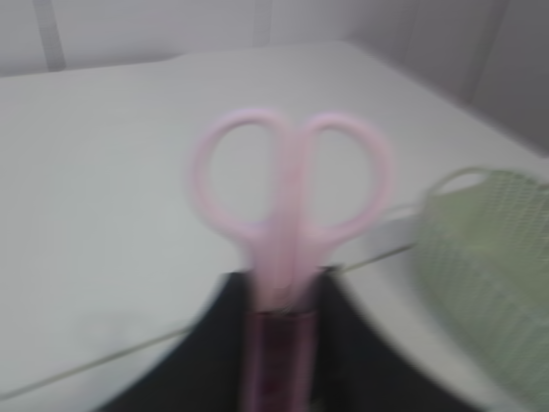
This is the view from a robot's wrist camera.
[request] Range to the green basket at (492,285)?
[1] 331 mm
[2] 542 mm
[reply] 1
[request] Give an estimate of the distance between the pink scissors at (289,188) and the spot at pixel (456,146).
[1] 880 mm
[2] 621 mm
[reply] 2
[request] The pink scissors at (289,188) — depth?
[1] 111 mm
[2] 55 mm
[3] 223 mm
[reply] 1
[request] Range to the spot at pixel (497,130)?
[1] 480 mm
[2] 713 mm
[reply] 2
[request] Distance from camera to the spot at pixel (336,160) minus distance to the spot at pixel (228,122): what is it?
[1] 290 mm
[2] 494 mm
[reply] 2
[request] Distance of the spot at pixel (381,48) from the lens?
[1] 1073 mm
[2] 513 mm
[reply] 1
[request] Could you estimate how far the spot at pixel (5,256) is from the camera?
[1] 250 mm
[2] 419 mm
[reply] 2
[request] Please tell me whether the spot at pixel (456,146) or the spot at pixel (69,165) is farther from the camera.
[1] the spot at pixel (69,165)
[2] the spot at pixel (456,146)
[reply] 2
